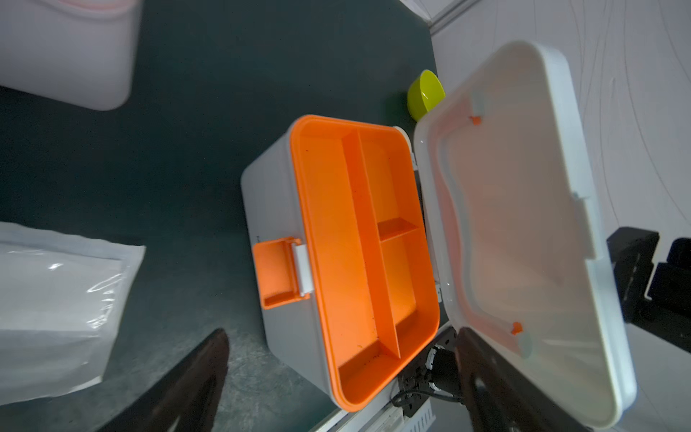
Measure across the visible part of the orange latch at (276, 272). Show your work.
Actual span ~ 2.9 cm
Opposite edges: (256, 276), (297, 270)
Span in pixels = sqrt((297 - 256)**2 + (276 - 270)**2) = 41 px
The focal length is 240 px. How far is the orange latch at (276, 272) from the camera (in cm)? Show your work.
Depth = focal length * actual span / span in pixels = 240 * 2.9 / 41 = 17.0 cm
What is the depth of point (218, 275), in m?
0.246
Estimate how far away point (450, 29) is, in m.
0.686
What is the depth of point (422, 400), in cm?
39.8
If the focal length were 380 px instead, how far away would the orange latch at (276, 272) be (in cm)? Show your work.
Depth = focal length * actual span / span in pixels = 380 * 2.9 / 41 = 26.9 cm
